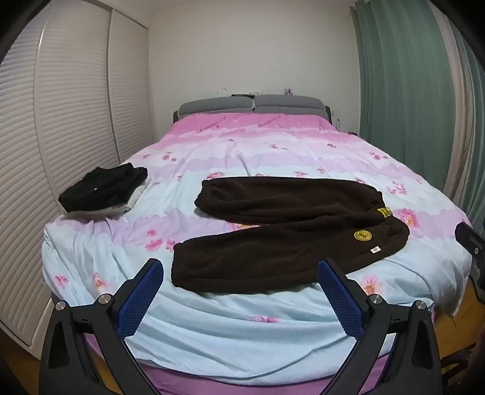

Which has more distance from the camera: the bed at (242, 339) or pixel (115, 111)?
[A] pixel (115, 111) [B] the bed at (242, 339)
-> A
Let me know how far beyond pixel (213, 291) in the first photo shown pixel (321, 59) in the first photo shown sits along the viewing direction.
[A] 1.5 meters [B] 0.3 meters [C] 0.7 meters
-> A
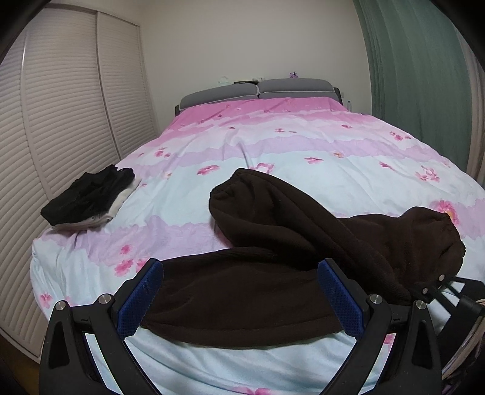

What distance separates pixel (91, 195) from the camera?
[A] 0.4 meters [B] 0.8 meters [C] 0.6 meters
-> A
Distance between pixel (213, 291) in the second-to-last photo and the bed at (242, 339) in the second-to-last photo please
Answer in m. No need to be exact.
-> 0.1 meters.
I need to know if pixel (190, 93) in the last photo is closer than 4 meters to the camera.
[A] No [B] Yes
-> B
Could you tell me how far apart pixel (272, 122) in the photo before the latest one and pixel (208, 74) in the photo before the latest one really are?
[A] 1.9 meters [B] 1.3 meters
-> B
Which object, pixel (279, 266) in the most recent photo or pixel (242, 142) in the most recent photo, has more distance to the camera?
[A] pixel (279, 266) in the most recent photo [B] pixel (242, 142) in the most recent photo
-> B
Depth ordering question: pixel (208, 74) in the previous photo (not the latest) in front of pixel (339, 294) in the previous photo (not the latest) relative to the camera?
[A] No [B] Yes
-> A
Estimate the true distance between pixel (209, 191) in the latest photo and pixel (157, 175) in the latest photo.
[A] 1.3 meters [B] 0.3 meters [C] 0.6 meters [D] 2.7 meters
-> B
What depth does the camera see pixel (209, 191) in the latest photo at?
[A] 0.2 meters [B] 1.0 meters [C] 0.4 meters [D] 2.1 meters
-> C
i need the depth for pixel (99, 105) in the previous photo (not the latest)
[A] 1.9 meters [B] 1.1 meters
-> B
